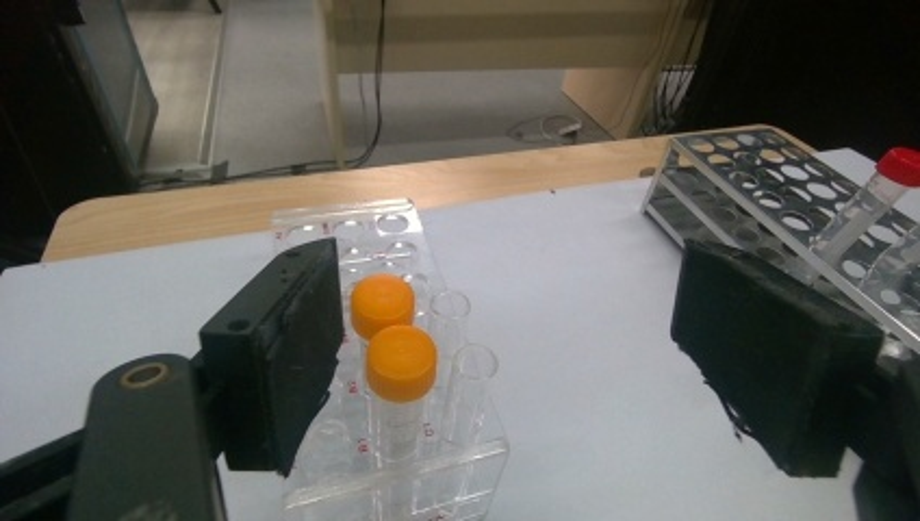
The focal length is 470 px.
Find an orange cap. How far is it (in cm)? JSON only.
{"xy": [400, 348], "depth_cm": 13.8}
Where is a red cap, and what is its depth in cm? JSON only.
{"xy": [899, 166], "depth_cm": 23.3}
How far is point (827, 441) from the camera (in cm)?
6.6
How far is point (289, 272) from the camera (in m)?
0.083
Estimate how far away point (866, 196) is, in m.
0.249
